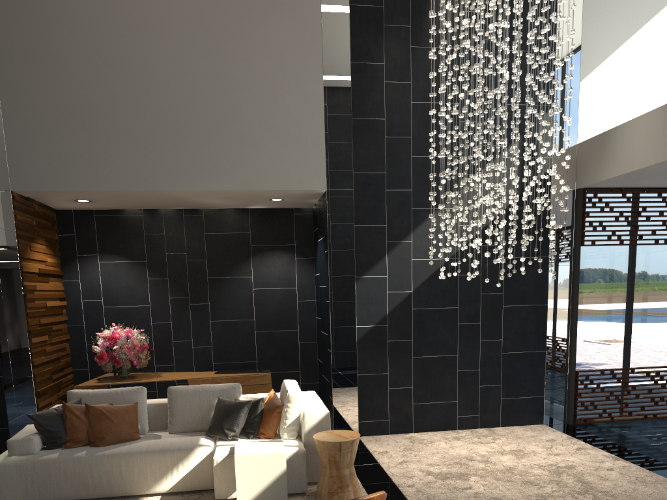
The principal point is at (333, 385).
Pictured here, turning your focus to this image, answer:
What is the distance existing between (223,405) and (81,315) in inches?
123

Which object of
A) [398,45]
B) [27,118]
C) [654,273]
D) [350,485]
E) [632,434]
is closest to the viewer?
[350,485]

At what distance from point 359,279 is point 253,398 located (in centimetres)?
186

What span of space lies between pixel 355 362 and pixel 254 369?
1745mm

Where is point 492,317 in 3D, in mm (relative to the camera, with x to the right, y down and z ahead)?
(1882, -798, 6637)

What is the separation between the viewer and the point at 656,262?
6.84 m

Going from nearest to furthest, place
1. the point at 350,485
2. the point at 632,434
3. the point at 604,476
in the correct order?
the point at 350,485 < the point at 604,476 < the point at 632,434

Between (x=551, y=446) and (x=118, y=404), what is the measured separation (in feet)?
14.5

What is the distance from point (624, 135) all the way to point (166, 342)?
575 cm

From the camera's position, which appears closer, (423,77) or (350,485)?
(350,485)

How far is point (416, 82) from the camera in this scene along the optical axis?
6084 millimetres

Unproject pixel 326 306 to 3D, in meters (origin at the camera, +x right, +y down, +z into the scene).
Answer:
(-0.09, -0.92, 6.63)

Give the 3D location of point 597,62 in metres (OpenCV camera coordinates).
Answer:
(2.98, -3.65, 6.35)

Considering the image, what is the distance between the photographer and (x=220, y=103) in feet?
19.1

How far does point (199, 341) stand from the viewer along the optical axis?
7.43m

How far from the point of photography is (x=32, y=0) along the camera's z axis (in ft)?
17.8

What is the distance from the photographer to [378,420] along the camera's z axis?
663 cm

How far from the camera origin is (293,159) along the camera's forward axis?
6.02 metres

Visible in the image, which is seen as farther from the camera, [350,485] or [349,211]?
[349,211]

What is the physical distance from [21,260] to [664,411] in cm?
775

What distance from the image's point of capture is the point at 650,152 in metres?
5.32

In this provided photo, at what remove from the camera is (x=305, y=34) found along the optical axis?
5.84 m
